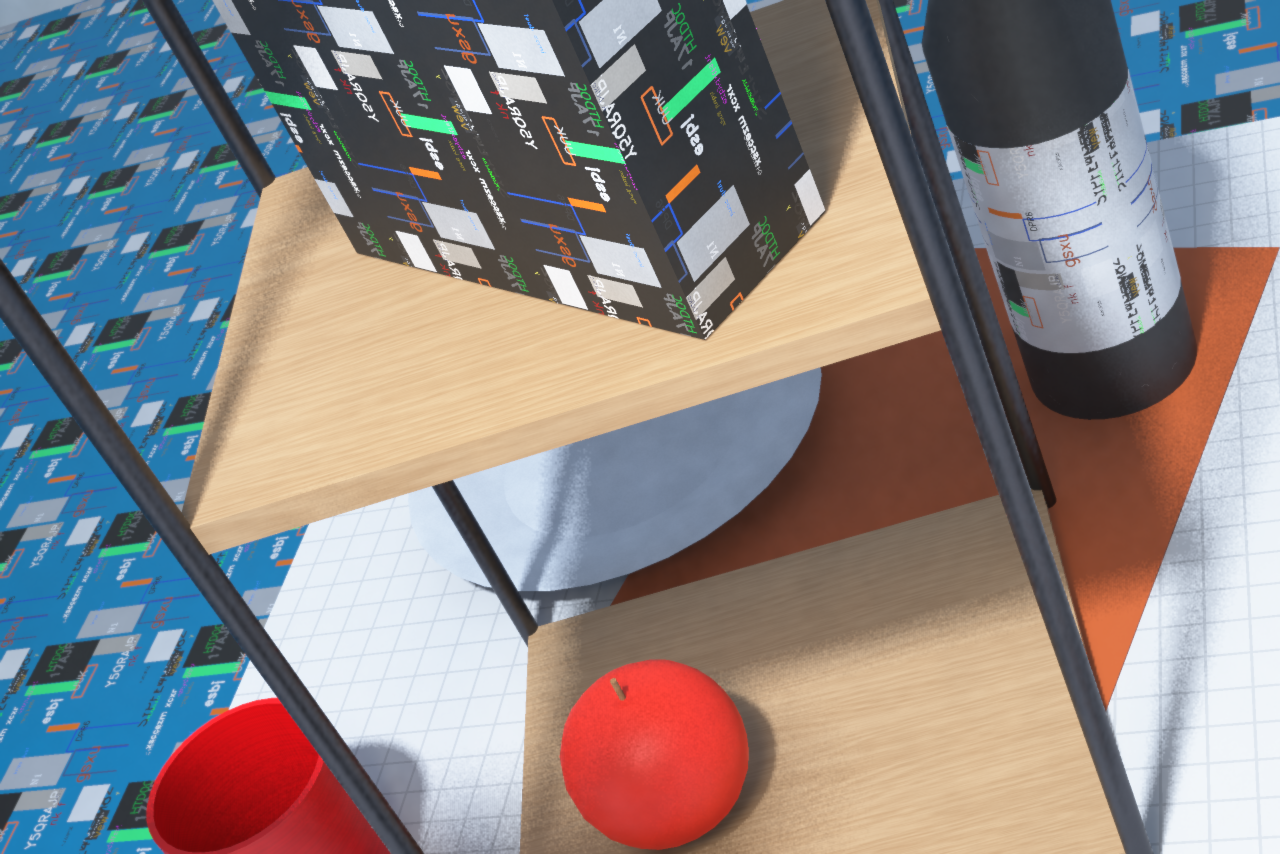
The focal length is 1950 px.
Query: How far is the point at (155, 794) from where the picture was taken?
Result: Its depth is about 785 mm.
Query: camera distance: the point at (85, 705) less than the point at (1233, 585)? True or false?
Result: False.
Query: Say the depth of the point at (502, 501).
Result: Maybe 974 mm.
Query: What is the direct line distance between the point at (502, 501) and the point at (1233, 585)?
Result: Roughly 366 mm in a straight line.
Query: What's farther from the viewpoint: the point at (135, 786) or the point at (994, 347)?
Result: The point at (135, 786) is further away.
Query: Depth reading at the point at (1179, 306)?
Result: Its depth is about 850 mm.
